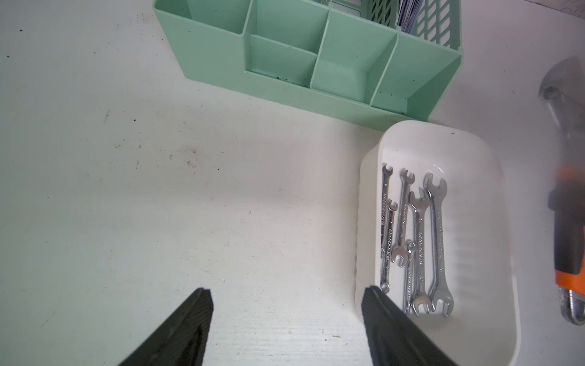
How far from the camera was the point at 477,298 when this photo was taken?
251 millimetres

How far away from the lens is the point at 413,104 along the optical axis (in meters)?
0.304

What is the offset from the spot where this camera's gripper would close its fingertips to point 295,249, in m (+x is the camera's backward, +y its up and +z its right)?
(-0.157, -0.029, 0.006)

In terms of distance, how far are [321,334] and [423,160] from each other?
0.262 m

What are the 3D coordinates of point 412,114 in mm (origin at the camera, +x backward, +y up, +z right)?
(-304, 92, 182)

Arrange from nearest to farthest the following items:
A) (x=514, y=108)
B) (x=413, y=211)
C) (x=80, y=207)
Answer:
(x=80, y=207) < (x=413, y=211) < (x=514, y=108)

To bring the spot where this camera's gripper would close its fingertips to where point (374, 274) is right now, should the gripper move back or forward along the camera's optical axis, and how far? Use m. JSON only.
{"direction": "forward", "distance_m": 0.106}

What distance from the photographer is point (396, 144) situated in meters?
0.278

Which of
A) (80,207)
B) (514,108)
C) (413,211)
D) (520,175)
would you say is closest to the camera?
(80,207)

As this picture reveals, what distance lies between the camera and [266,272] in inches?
9.53

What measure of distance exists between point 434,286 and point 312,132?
252mm

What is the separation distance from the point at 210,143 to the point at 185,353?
0.220 metres

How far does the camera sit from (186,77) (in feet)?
0.882

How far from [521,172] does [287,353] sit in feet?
1.441

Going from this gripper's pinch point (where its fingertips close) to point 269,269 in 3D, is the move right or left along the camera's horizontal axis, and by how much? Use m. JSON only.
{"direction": "left", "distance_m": 0.025}

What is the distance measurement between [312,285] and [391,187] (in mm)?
164

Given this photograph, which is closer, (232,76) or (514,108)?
(232,76)

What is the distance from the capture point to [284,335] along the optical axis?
0.233 meters

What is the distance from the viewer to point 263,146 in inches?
10.61

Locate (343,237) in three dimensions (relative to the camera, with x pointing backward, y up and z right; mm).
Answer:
(-264, -69, 69)

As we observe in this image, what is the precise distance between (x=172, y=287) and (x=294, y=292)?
136mm

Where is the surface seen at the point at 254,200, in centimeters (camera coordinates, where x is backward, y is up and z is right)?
(-25.5, -2.4, -4.4)

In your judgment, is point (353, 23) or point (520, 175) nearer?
point (353, 23)

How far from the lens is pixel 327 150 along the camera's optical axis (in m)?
0.284

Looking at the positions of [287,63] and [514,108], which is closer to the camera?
[287,63]

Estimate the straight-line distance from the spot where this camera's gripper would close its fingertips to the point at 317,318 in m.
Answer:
0.182

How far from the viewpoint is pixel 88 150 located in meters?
0.235
